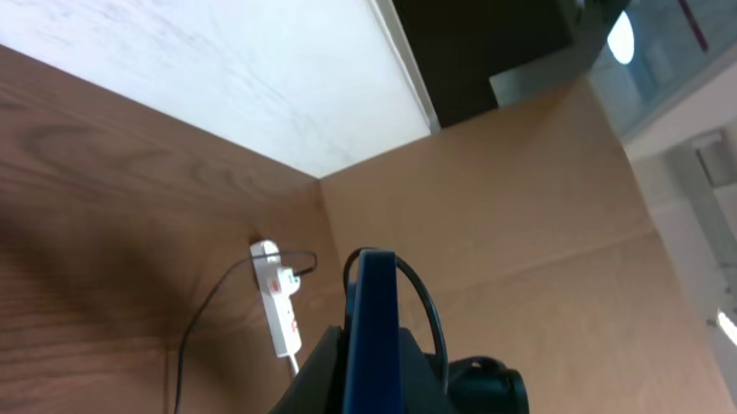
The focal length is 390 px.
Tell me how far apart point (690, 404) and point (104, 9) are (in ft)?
4.008

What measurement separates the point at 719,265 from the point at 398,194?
2.906 meters

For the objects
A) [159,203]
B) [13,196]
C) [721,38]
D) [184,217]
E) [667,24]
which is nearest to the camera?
[13,196]

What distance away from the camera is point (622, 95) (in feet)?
8.265

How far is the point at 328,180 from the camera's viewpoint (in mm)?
1133

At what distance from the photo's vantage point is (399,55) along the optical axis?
65.8 cm

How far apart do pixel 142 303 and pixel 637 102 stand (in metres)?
2.819

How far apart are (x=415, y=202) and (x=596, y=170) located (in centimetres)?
43.7

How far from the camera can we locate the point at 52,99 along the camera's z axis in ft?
1.450

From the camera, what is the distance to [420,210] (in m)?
1.039

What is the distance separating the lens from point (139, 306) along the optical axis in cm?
46.0

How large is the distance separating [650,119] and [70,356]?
9.032 ft

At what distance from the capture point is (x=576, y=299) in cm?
90.6

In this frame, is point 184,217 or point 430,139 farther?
point 430,139

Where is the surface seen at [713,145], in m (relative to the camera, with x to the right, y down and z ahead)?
(2.324, -0.412, 2.599)

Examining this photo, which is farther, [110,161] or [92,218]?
[110,161]

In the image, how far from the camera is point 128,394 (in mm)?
413

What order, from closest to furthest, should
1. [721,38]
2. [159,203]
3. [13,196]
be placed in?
[13,196]
[159,203]
[721,38]

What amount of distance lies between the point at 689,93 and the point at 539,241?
1686 millimetres

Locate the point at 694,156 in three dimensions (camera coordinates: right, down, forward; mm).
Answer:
(2250, -348, 2667)

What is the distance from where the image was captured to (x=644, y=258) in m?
0.871

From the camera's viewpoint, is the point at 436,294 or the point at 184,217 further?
the point at 436,294

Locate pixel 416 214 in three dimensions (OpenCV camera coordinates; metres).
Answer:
(0.128, 0.021, 1.041)
